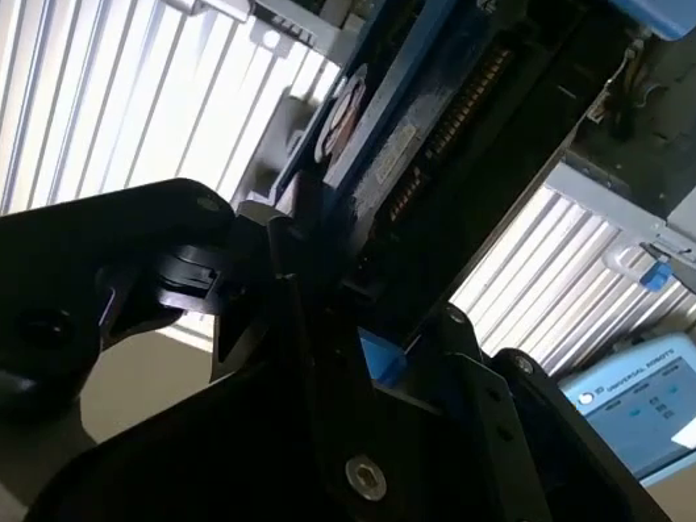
Query: Distance from camera to the surface at <509, 138>: does it exceed 200 mm?
Result: nope
Query: Distance from camera to the surface at <476, 280>: does it exceed 270 mm?
Result: yep
Query: Distance from camera to the surface at <354, 492>: does it exceed 80 mm?
Result: nope
Query: Distance from camera to the surface at <23, 359>: does it exceed 100 mm?
Result: nope
